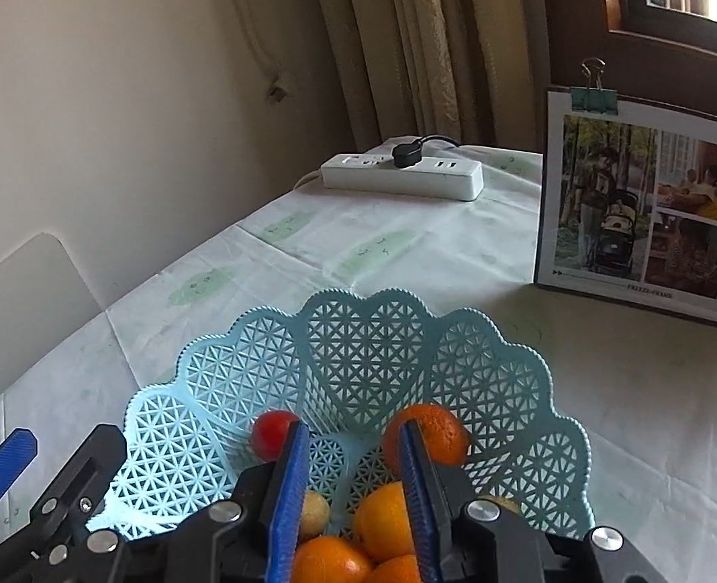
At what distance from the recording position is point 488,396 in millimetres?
183

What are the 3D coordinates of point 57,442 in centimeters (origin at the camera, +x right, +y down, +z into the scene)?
(-23.7, 11.2, 24.3)

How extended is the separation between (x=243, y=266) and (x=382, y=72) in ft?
1.689

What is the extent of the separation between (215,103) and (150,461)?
2.128ft

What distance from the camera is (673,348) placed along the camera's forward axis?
0.696 feet

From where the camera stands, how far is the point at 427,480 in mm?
86

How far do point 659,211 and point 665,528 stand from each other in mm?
195

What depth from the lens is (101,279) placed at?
619mm

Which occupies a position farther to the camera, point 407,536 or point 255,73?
point 255,73

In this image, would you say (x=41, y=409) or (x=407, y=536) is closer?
(x=407, y=536)

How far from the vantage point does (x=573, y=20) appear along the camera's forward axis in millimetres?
516

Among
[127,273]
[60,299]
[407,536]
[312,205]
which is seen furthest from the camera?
[127,273]

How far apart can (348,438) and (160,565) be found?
0.160m

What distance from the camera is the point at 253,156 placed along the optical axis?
0.733 m

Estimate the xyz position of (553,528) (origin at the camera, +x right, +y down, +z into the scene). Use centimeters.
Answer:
(7.1, 8.4, 11.9)

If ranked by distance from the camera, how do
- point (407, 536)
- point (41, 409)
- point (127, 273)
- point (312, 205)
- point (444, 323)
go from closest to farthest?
point (407, 536) → point (444, 323) → point (41, 409) → point (312, 205) → point (127, 273)

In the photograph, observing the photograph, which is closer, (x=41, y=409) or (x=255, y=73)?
(x=41, y=409)

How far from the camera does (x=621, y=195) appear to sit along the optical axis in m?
0.230

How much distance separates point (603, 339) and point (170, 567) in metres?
0.264

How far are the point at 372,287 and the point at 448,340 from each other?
0.396 ft

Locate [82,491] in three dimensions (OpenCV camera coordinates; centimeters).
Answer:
(-9.4, 6.5, 10.4)

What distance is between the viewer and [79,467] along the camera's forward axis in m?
0.110

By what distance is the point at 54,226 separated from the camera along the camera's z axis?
530 mm
